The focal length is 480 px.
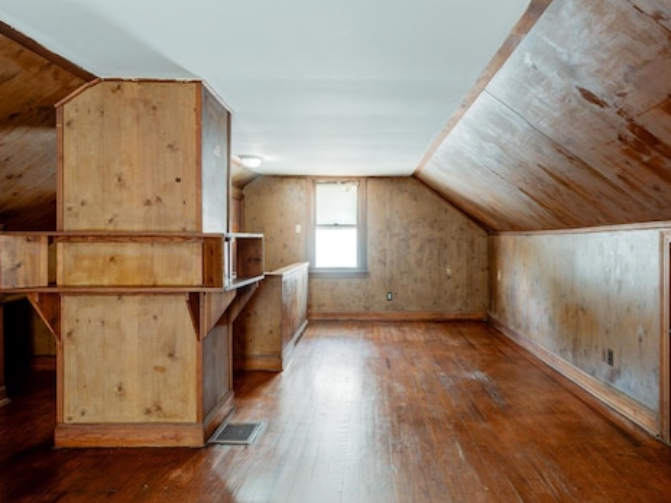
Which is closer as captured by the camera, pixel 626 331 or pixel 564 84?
pixel 564 84

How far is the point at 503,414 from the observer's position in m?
3.50

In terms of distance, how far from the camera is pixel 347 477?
267 cm

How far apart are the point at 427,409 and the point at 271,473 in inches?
53.8

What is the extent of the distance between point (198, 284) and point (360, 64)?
1.67 meters

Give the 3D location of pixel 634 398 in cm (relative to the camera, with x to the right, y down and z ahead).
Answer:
(215, 106, 330)

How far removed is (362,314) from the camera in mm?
7516

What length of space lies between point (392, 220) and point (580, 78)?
5.30 metres

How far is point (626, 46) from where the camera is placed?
1.80 metres

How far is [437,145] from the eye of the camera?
4.76 meters

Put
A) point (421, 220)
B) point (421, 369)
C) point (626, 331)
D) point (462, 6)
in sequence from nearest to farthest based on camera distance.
point (462, 6) → point (626, 331) → point (421, 369) → point (421, 220)

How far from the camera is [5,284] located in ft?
10.2

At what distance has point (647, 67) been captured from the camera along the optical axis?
5.97 ft

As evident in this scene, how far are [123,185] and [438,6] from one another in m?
2.22

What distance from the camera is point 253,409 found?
12.4ft

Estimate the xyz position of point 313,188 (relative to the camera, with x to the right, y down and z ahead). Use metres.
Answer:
(-0.33, -0.99, 7.58)

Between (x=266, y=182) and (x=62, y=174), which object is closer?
(x=62, y=174)

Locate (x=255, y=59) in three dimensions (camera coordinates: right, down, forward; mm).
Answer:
(-439, -1067, 2721)

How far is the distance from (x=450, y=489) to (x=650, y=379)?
5.60 ft

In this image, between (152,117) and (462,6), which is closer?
(462,6)

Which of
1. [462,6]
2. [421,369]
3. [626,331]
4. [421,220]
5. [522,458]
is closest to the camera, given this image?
[462,6]

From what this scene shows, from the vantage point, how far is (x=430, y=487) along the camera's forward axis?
251cm

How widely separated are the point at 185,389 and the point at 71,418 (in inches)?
28.9
